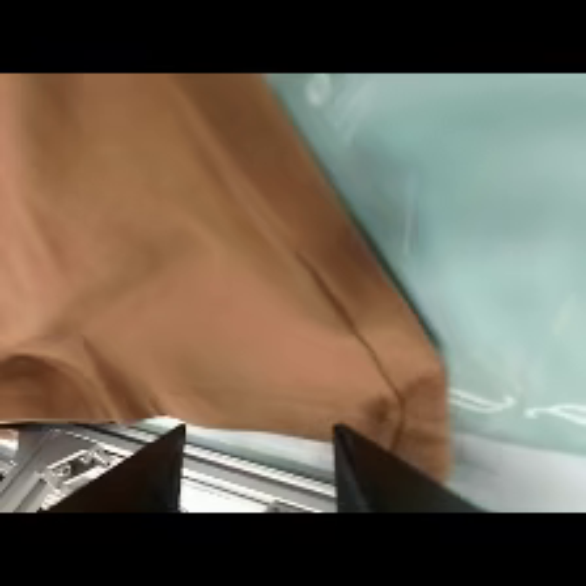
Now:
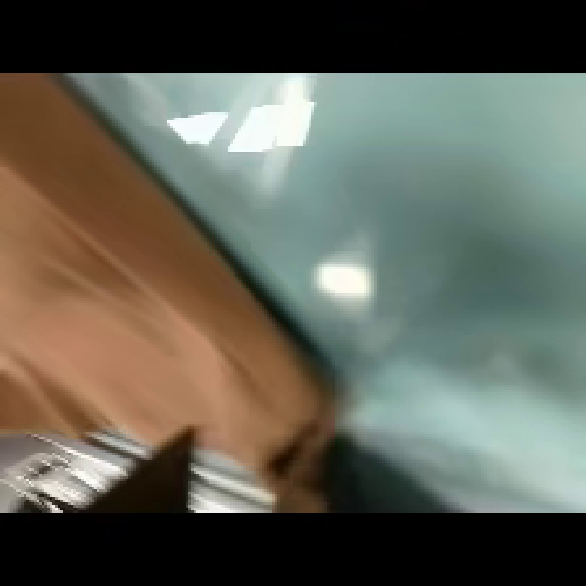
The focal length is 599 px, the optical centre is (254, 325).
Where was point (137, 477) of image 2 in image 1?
on the gripper
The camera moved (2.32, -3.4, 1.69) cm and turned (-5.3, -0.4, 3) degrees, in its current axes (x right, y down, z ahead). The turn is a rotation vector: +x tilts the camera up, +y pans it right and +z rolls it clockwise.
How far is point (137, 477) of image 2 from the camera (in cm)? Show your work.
In image 1: it moves with the camera, so can't triangulate
Depth by eye ≈ 14.8 cm
